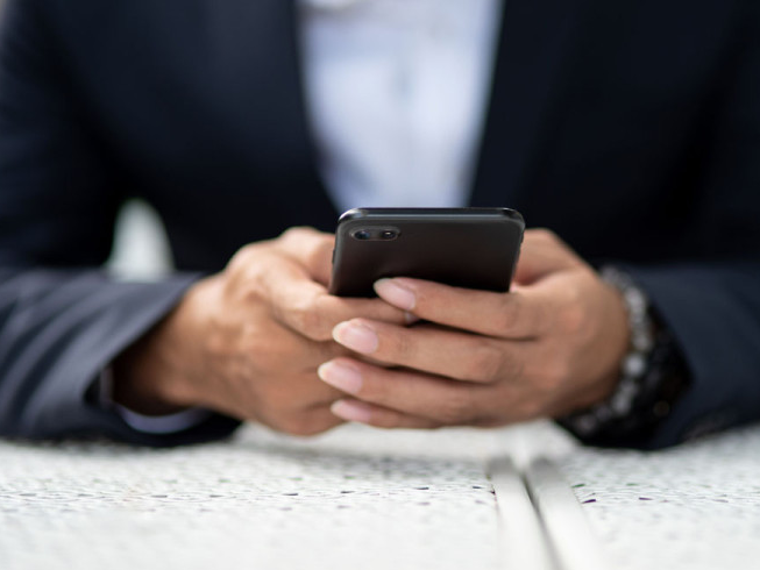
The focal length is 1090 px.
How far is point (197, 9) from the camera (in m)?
0.601
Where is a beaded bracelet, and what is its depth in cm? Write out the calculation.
Location: (636, 376)
Endpoints: (619, 443), (645, 294)
Size in the image = sqrt((645 - 619)^2 + (443 - 294)^2) = 151 px
Actual size ≈ 6.8 cm
Distance = focal length * actual size / size in the image = 1090 * 6.8 / 151 = 49.1 cm
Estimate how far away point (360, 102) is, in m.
0.648
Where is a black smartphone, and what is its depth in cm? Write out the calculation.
Location: (426, 247)
Endpoints: (333, 251), (519, 242)
Size in the image = sqrt((519 - 333)^2 + (251 - 242)^2) = 186 px
Actual size ≈ 7.0 cm
Distance = focal length * actual size / size in the image = 1090 * 7.0 / 186 = 41.0 cm
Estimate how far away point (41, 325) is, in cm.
51.2
